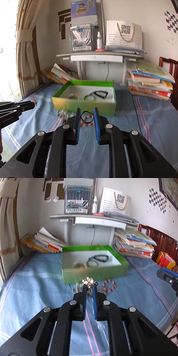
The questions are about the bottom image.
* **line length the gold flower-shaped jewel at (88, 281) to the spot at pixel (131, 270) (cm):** 36.9
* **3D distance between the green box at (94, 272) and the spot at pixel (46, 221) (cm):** 52.1
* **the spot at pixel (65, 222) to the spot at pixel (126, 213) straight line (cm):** 43.9
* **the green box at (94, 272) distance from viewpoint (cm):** 30.7
